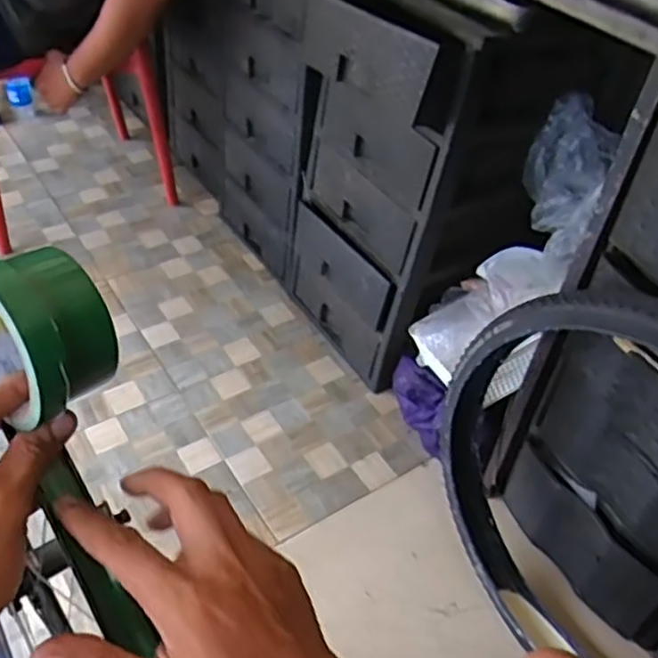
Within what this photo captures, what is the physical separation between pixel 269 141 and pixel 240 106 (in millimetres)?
122

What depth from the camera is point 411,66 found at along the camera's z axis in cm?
105.6

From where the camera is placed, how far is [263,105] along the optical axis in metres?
1.522

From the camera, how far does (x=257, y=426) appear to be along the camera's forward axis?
1425 mm

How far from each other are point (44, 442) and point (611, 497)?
3.100 ft

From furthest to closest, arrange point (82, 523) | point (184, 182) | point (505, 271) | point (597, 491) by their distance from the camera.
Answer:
point (184, 182), point (505, 271), point (597, 491), point (82, 523)

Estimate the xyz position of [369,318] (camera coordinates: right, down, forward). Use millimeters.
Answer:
(81, -22, 1431)

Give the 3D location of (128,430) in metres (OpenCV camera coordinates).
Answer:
(-0.394, 0.199, 1.393)

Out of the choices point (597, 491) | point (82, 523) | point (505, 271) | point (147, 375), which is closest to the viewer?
point (82, 523)

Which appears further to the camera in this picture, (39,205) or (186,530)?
(39,205)

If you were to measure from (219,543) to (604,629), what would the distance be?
103.8cm

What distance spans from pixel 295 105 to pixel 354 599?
36.78 inches

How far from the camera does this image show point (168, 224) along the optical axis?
6.227 feet

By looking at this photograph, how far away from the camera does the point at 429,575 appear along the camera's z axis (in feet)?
4.025

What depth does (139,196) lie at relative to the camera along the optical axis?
6.546 ft

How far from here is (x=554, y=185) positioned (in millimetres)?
1222

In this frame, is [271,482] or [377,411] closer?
[271,482]

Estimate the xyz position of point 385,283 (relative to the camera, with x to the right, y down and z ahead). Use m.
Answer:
(0.106, -0.087, 1.346)

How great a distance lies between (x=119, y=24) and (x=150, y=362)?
0.703 metres

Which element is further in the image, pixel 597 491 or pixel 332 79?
pixel 332 79

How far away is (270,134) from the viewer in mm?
1543

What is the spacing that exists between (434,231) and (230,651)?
98.7 cm

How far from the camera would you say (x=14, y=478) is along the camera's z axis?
1.161ft
